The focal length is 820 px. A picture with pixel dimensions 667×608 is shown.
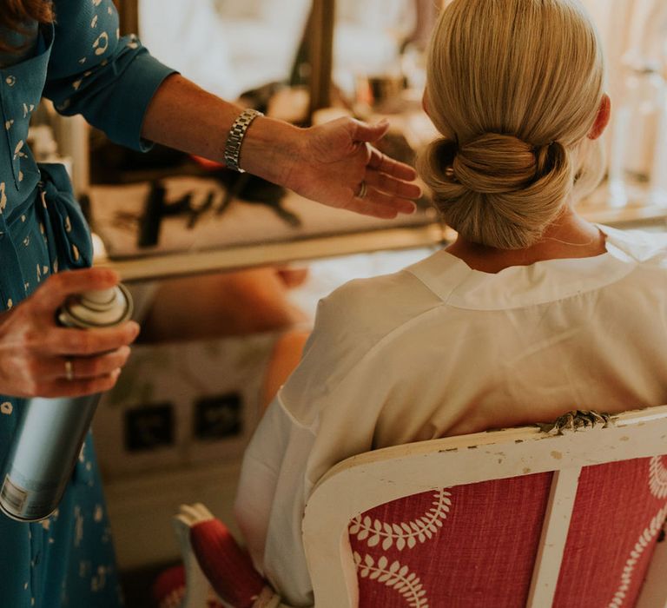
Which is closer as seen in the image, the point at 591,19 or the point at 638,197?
the point at 591,19

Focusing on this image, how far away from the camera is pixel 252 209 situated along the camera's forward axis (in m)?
1.59

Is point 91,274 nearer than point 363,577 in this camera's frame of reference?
Yes

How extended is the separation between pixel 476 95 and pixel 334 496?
42 cm

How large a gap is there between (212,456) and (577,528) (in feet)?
4.22

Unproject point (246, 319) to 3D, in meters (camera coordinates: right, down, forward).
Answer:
(-0.20, 0.04, 1.90)

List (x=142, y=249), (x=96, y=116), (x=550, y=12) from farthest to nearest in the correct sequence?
(x=142, y=249)
(x=96, y=116)
(x=550, y=12)

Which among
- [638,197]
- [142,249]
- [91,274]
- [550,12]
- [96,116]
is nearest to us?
[91,274]

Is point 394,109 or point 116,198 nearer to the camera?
point 116,198

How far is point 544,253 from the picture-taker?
0.90 meters

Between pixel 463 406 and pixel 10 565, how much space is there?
57 centimetres

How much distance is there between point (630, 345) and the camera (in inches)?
34.0

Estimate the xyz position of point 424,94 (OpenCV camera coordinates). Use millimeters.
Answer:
(105, -242, 950)

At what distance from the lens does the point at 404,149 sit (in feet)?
5.64

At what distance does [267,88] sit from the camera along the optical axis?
1.83 m

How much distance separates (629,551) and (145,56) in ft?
2.82

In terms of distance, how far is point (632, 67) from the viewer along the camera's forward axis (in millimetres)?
1735

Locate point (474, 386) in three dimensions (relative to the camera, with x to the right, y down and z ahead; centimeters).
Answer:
(14, 8, 83)

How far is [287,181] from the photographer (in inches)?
44.8

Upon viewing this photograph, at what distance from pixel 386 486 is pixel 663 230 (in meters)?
1.25

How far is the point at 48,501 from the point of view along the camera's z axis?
78 cm

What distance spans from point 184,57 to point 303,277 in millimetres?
600

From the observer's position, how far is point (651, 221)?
1.69 metres
